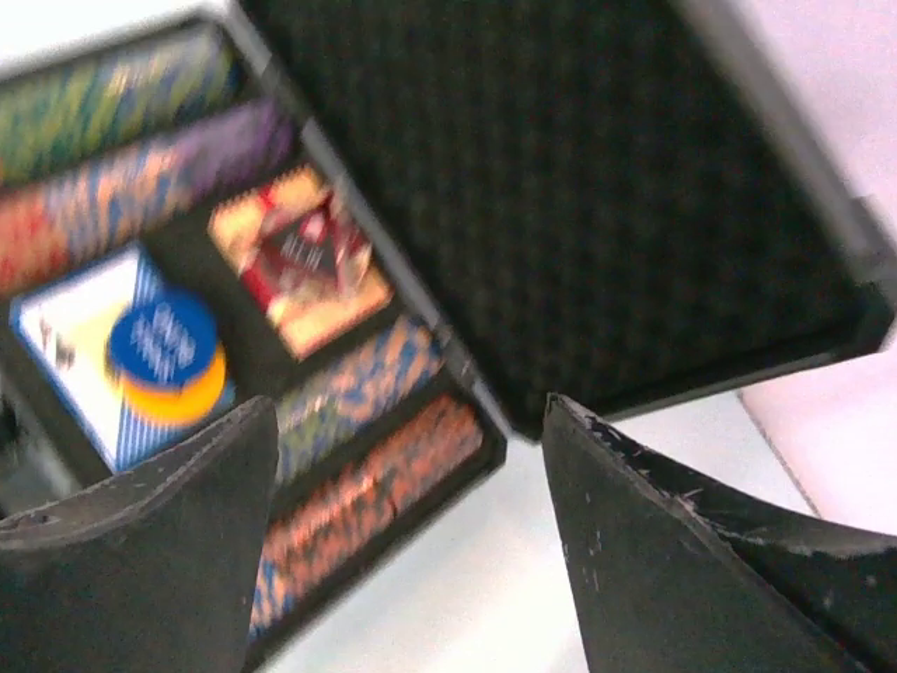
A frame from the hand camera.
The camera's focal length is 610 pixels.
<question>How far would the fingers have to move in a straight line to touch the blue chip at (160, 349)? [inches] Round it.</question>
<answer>7 in</answer>
